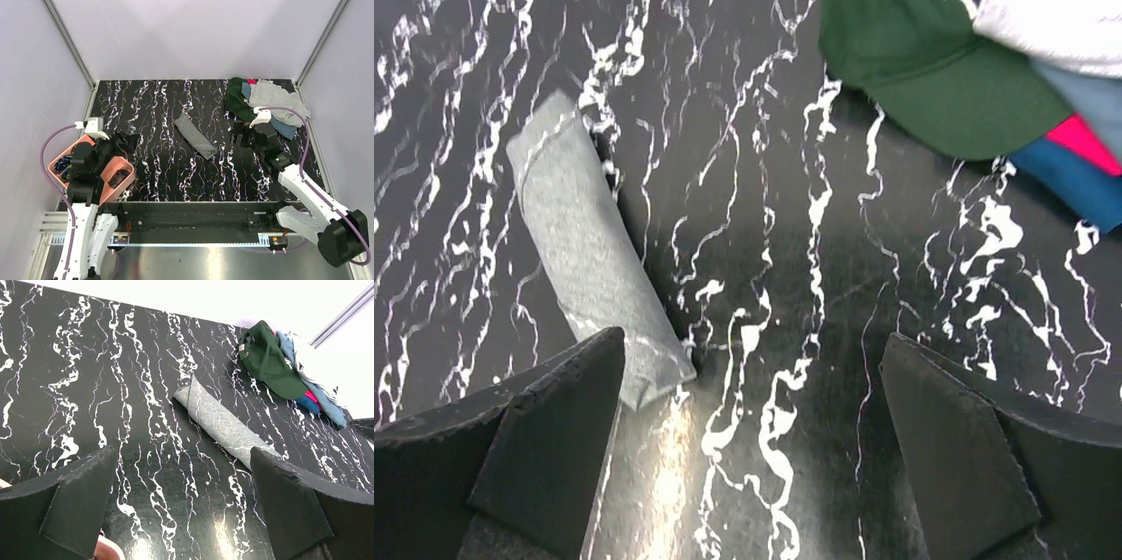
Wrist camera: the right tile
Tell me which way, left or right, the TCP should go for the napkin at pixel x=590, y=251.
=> left
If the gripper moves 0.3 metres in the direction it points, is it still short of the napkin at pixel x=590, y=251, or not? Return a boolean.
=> false
